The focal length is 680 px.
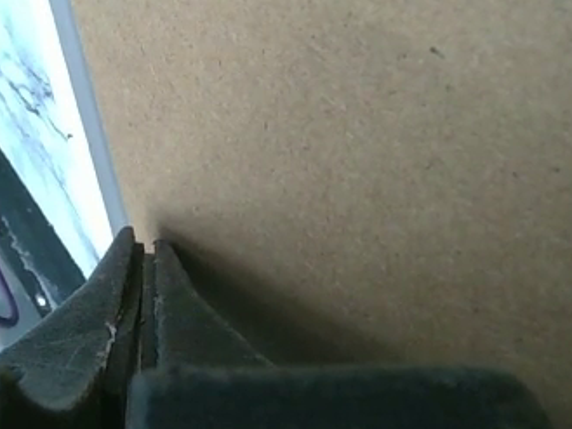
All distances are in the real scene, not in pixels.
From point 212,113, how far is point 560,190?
6.6 cm

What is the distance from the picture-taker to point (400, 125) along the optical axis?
91 mm

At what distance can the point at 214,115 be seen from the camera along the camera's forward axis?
124 millimetres

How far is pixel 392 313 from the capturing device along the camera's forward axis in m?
0.11

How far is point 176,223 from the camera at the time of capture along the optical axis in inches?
6.16

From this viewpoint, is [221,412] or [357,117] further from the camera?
[357,117]

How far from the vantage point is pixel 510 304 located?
0.296 feet

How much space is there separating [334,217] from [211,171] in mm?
34

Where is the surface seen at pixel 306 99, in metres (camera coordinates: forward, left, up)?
(0.103, -0.003, 0.017)

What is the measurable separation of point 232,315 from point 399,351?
0.05 metres

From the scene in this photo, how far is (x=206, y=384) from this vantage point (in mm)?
35

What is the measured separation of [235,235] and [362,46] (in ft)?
0.19

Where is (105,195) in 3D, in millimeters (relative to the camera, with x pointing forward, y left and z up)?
(183, 50, 5)

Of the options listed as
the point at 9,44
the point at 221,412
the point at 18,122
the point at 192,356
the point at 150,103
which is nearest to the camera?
the point at 221,412

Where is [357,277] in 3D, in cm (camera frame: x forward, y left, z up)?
(11.3, -1.1, -1.0)

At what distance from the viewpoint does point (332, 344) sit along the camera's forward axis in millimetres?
127

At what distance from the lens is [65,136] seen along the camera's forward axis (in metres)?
0.21

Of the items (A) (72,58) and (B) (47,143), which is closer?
(A) (72,58)

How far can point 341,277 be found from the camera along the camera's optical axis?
116mm

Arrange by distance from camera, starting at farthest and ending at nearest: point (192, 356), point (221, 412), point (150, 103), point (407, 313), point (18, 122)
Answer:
point (18, 122), point (150, 103), point (407, 313), point (192, 356), point (221, 412)

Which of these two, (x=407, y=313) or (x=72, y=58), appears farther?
(x=72, y=58)
